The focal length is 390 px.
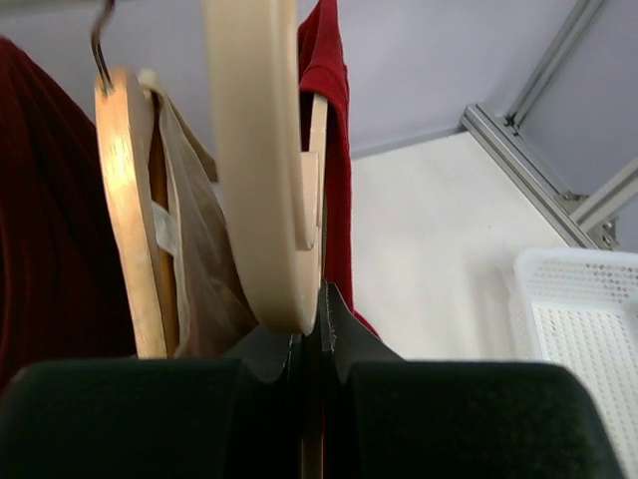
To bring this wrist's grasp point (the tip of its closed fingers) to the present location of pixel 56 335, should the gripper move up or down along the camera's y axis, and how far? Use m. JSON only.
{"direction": "down", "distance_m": 0.043}

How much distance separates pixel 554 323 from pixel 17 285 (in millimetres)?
654

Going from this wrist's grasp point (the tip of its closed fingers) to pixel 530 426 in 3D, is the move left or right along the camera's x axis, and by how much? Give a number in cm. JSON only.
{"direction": "right", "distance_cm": 1.9}

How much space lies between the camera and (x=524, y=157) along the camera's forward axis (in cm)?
72.5

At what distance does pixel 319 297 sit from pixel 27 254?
0.679 feet

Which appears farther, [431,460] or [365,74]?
[365,74]

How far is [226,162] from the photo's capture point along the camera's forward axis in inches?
2.06

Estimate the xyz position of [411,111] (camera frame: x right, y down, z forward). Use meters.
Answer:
(0.170, -0.247, 0.726)

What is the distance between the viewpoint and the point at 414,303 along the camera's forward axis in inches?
23.39

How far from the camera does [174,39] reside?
45.2 centimetres

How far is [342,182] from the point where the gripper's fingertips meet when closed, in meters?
0.05

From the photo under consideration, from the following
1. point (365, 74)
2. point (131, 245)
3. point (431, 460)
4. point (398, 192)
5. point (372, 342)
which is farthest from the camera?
point (398, 192)

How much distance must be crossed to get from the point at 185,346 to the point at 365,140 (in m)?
0.64

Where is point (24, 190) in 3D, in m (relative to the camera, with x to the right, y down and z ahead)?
(-0.186, -0.033, 0.242)

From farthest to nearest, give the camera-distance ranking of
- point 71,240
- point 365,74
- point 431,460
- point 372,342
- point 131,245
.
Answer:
point 365,74
point 71,240
point 131,245
point 372,342
point 431,460

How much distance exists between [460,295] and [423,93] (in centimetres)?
36.6

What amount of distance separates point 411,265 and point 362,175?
7.85 inches

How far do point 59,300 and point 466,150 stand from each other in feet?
2.39

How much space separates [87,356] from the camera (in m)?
0.29

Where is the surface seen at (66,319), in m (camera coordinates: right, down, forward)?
(-0.179, 0.054, 0.271)

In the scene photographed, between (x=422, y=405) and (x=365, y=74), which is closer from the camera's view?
(x=422, y=405)

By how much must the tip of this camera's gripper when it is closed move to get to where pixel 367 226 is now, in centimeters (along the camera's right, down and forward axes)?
(8.2, -4.8, 51.4)

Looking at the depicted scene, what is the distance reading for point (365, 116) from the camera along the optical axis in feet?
2.27

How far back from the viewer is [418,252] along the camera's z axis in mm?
642

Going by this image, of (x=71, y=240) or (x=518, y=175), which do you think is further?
(x=518, y=175)

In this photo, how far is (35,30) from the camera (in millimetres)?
391

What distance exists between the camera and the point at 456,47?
2.087ft
